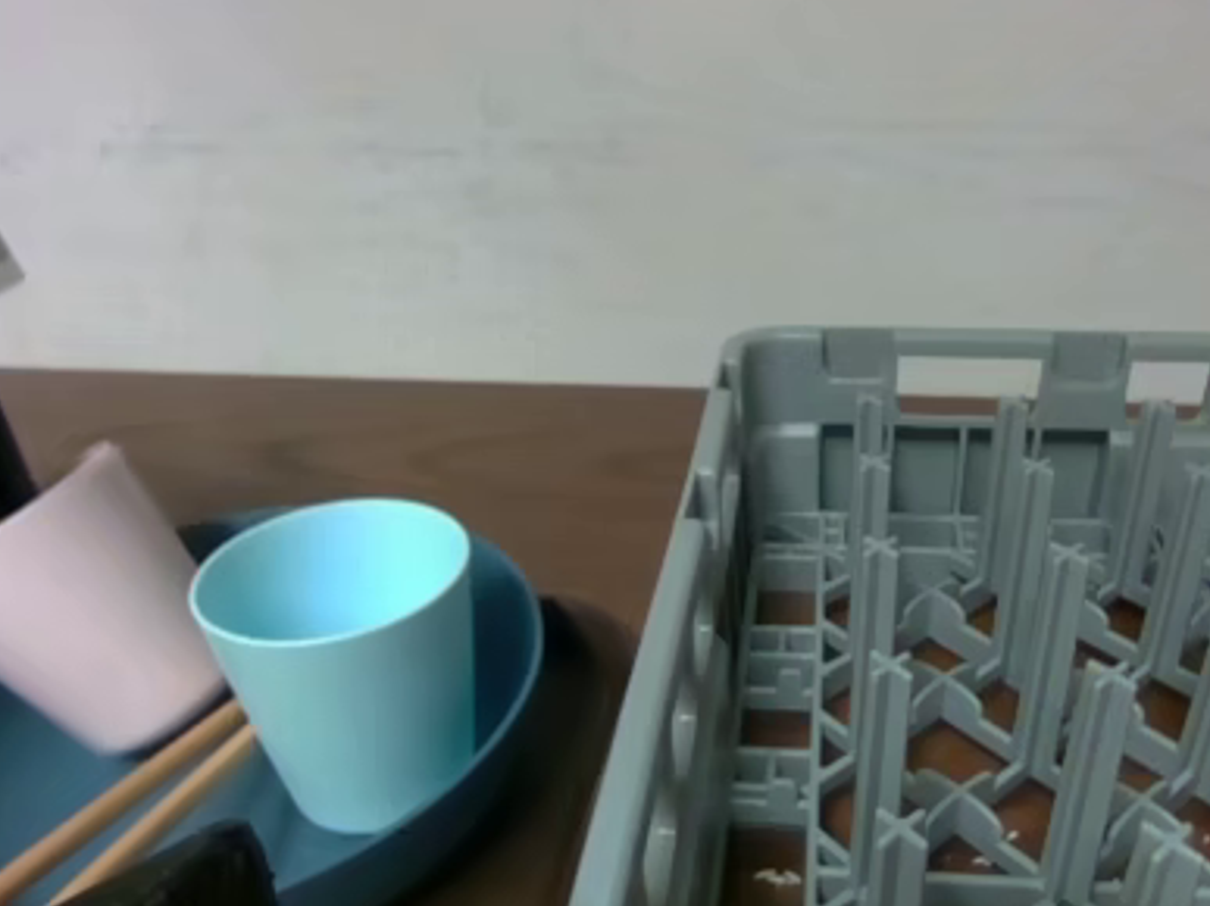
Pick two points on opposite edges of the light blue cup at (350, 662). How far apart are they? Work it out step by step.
Physical span ≈ 6.6 cm
Opposite edges: (247, 714), (471, 603)
Span in the image = √((471 − 247)² + (714 − 603)²) = 250 px
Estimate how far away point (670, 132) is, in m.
0.548
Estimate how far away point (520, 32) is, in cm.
53.0
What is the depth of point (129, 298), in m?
0.631
